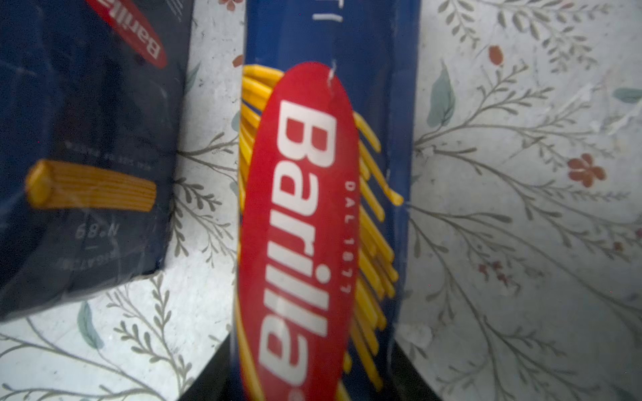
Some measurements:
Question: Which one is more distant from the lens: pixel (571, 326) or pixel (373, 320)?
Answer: pixel (571, 326)

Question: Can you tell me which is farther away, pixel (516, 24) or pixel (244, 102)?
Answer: pixel (516, 24)

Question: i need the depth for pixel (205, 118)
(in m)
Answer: 0.122

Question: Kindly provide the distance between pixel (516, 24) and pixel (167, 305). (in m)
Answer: 0.214

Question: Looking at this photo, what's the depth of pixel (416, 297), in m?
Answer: 0.101

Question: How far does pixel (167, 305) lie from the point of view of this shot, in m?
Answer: 0.115

